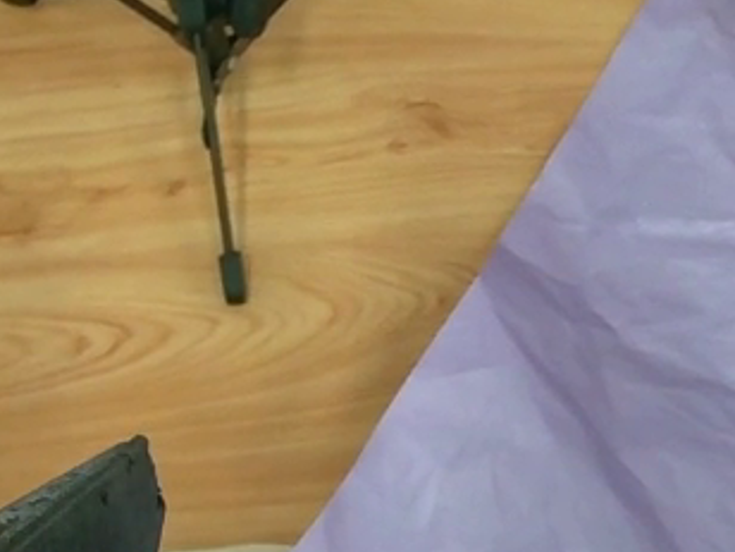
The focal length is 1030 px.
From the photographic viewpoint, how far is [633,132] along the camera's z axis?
44.3cm

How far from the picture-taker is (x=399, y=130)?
1.493 feet

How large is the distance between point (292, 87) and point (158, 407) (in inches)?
6.01

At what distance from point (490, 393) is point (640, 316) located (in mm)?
91

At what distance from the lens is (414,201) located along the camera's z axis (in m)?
0.442

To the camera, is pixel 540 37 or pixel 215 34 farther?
pixel 540 37

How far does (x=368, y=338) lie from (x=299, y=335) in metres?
0.028

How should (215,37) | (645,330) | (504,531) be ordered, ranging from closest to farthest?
(504,531)
(645,330)
(215,37)

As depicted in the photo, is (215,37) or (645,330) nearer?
(645,330)

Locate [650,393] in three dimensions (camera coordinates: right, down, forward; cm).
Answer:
(10.9, 4.5, 38.9)

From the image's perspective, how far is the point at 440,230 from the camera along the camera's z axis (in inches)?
17.16

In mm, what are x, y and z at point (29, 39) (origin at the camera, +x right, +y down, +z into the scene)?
(-150, -105, 487)

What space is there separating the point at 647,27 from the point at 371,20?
0.410 feet

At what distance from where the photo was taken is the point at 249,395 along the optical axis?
1.365 ft

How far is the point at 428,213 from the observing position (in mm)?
439

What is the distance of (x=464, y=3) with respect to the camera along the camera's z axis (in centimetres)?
47.6

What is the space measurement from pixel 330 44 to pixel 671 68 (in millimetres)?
152

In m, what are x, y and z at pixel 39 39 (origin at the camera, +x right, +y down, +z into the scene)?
(-0.146, -0.105, 0.486)

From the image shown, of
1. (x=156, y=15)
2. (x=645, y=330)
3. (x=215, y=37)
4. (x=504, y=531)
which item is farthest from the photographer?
(x=156, y=15)

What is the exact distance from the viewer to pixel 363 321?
42.4cm

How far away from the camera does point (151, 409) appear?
417mm

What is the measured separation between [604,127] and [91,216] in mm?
222

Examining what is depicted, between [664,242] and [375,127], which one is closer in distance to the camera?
[664,242]
